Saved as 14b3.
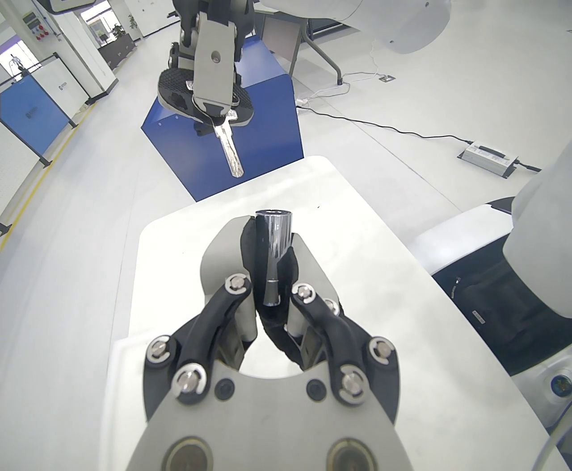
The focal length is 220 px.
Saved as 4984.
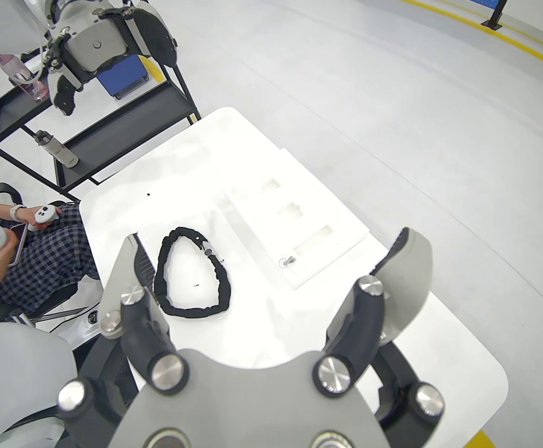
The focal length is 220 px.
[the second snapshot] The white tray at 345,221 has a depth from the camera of 49.7 cm.
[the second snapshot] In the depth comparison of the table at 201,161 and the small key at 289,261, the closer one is the small key.
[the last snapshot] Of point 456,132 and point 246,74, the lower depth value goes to point 456,132.
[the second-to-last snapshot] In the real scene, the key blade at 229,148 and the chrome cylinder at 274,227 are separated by 5.9 cm, point to point.
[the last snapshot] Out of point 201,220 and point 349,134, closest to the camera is point 201,220.
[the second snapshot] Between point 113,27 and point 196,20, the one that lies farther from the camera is point 196,20.
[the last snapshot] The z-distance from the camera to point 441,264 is 101.9 cm.
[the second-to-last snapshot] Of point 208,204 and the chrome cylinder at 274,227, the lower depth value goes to the chrome cylinder at 274,227.
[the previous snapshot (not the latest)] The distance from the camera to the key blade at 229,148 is 12.9 cm.
